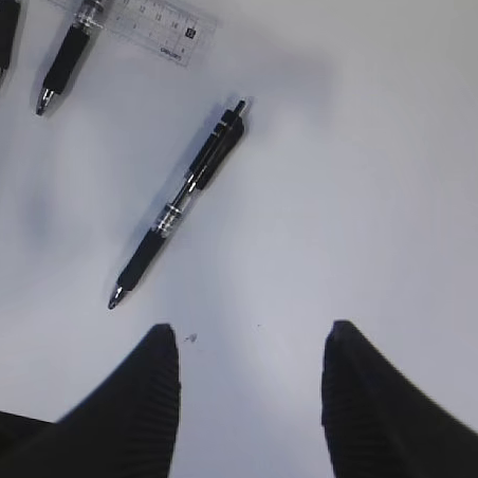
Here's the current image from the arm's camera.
<question>From the wrist camera, does the ruler show up left or right of the gripper?</question>
<answer>Looks like left.</answer>
<question>After a 10 cm push forward along its pointing axis, is the end effector still shy of the ruler? Return a boolean.</question>
<answer>true</answer>
<question>Is the lone pen on the left or right of the gripper as seen in the photo?</question>
<answer>Confirmed: left.</answer>
<question>What's the along-axis gap between the gripper tips and the lone pen?</question>
<answer>About 18.8 cm, forward only.</answer>
<question>In the gripper's frame of reference, is the ruler up or down from the jaws' axis, and how much?</question>
<answer>Should be 6.0 cm up.</answer>
